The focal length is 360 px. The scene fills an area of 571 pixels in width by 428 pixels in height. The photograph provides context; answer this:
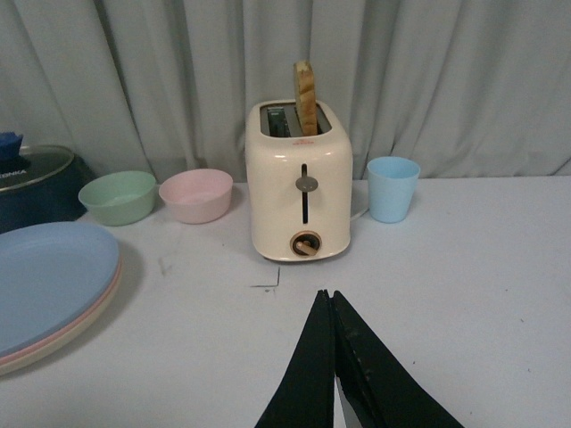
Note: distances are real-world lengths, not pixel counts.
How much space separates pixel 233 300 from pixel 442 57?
0.45 m

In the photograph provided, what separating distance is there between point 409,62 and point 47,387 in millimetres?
597

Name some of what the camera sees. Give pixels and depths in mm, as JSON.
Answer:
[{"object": "toaster", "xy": [302, 184], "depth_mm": 380}]

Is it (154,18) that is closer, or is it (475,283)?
(475,283)

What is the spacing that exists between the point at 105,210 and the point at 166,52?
9.88 inches

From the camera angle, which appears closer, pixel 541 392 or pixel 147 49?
pixel 541 392

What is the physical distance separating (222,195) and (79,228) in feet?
0.67

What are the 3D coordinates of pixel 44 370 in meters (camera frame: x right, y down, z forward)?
(-0.242, 0.153, 0.353)

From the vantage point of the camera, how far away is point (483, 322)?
0.39 metres

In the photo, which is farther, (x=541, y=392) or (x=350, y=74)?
(x=350, y=74)

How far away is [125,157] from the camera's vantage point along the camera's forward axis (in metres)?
0.62

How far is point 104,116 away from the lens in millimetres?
572

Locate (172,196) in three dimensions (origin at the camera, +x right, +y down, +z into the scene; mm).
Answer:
(-188, -36, 589)

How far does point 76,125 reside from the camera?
0.58 m

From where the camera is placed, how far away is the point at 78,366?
35.7 centimetres

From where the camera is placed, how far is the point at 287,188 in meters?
0.40

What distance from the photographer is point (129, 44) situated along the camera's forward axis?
52.1 centimetres

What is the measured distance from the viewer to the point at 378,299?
1.378 ft
